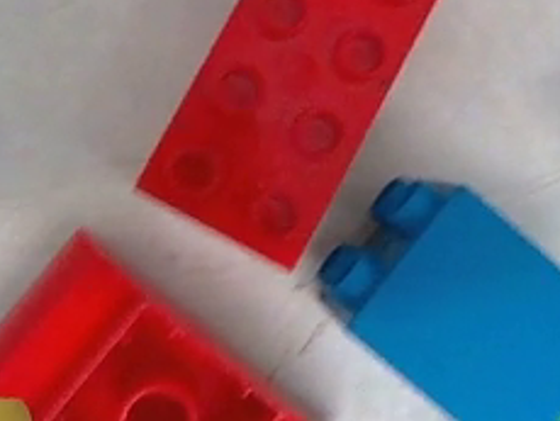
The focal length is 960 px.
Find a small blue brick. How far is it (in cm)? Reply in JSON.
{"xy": [446, 290], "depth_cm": 16.0}
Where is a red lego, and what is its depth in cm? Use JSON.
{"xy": [261, 139], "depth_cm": 16.7}
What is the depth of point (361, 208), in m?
0.190
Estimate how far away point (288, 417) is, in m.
0.163
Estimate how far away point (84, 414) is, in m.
0.161
